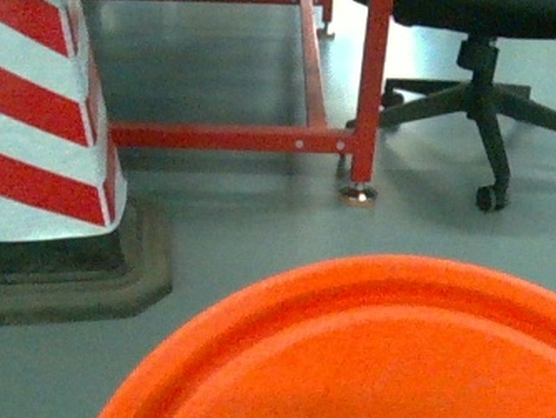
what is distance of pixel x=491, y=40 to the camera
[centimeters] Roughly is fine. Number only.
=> 149
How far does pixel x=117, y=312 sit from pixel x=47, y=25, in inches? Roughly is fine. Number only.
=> 17
